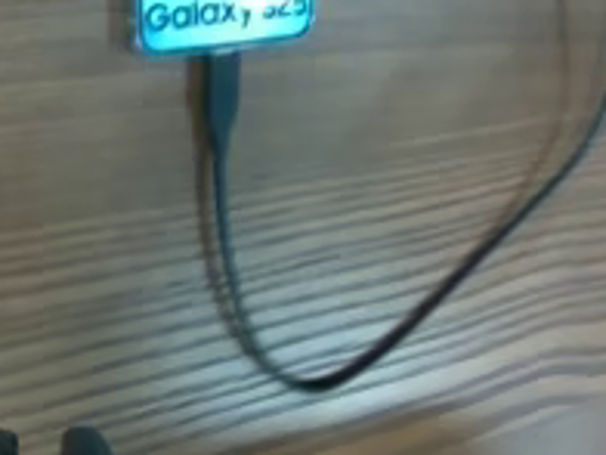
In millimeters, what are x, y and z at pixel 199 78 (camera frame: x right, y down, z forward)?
(-34, -49, 335)

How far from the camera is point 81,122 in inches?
12.24

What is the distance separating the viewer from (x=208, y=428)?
0.39 m

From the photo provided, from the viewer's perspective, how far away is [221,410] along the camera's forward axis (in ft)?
1.27

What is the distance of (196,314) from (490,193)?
0.15m

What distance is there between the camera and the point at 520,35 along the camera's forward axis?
1.411ft

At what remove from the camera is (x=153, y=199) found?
1.106 ft

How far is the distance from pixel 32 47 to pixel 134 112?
4.4 centimetres

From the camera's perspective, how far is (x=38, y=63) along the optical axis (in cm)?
29.5

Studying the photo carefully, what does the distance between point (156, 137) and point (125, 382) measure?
88 millimetres

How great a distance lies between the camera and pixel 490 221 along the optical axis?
452 mm

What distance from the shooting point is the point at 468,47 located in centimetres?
41.3

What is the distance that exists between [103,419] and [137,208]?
77 millimetres

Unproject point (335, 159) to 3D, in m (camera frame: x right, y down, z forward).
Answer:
(0.010, -0.025, 0.385)

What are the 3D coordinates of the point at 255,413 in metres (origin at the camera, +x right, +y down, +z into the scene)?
(-0.020, 0.070, 0.398)

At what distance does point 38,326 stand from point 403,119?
16.4cm

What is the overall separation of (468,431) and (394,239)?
0.374 ft

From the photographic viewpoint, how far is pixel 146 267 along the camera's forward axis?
0.34 m
